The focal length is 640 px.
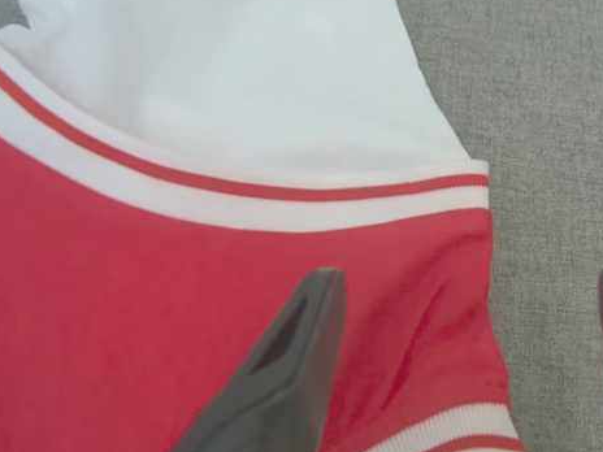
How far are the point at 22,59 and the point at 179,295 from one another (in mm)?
79

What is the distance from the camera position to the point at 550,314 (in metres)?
0.167

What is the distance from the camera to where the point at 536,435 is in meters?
0.154

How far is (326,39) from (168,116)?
2.14 inches

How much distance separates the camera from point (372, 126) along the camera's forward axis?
0.191 metres

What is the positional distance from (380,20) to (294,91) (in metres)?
0.040

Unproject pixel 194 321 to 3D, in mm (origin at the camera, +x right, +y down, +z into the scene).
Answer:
(-26, 24, 173)

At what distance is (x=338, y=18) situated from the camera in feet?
0.708

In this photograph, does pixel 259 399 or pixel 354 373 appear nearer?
pixel 259 399

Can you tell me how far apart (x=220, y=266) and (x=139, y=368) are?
31 millimetres

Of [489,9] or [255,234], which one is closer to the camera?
[255,234]

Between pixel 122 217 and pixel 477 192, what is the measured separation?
0.092 meters

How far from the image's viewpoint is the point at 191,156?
18.7cm

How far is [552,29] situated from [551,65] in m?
0.017

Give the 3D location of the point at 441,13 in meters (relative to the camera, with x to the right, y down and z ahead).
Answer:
(0.047, -0.073, 0.219)

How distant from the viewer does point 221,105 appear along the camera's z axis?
0.651 feet

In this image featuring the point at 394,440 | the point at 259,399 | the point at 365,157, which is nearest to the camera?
the point at 259,399

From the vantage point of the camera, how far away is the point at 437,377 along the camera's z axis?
15.7cm

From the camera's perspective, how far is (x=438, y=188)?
17.3 cm

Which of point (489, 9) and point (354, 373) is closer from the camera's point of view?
point (354, 373)

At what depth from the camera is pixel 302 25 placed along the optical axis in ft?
0.705

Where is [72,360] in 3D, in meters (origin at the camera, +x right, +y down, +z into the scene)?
(-0.053, 0.033, 0.174)

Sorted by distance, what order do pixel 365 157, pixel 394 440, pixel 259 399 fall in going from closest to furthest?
pixel 259 399, pixel 394 440, pixel 365 157
